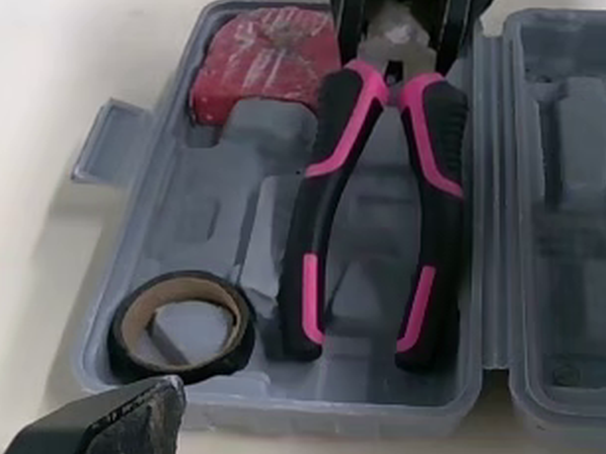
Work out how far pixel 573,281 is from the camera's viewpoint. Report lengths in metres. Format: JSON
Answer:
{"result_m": 0.234}
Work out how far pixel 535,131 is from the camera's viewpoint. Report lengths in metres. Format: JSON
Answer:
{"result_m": 0.276}
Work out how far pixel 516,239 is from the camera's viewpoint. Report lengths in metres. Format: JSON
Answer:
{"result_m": 0.240}
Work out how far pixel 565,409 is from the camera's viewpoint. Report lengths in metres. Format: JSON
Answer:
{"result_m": 0.198}
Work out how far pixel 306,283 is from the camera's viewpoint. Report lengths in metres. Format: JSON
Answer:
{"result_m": 0.228}
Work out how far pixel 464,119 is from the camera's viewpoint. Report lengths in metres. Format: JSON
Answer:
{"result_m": 0.259}
